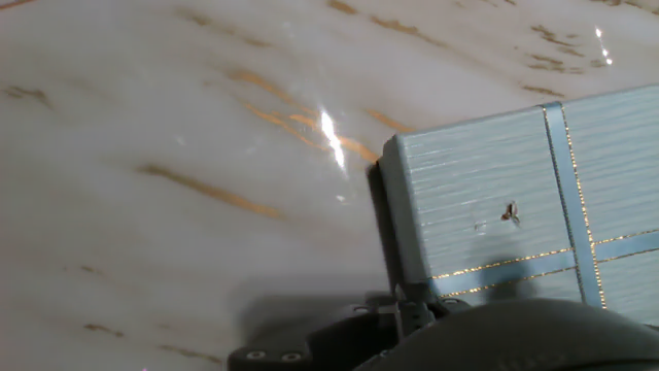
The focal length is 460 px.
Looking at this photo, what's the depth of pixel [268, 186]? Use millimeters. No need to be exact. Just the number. 284
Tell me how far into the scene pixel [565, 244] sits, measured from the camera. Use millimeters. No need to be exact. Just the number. 201
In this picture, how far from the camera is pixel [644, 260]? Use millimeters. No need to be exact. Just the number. 196
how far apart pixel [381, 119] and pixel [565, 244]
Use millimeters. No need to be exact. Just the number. 133
